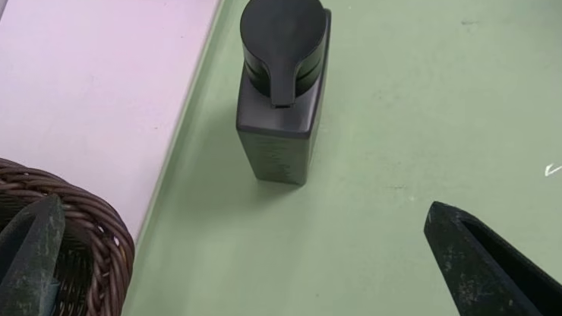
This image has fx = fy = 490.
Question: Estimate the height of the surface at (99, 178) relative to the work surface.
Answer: about 0.0 inches

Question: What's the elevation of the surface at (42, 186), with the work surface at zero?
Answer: about 4.1 inches

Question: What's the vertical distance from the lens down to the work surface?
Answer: about 12.2 inches

